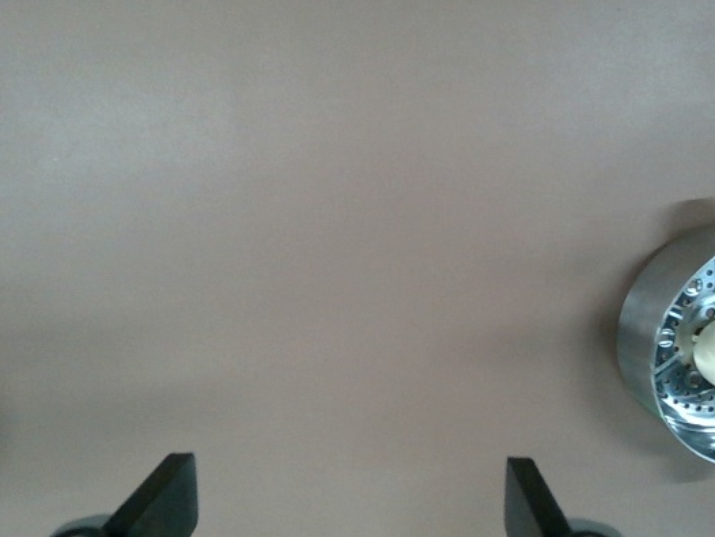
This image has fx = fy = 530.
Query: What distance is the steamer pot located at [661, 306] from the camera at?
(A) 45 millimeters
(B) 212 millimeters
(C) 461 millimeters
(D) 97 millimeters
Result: C
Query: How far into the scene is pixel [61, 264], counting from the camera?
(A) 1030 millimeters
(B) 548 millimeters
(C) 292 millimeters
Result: B
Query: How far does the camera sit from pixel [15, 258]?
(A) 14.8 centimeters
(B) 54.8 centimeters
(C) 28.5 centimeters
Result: B
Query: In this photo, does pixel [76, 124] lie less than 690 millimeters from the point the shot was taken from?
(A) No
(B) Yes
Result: B
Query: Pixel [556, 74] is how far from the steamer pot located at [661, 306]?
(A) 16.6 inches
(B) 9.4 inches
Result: B
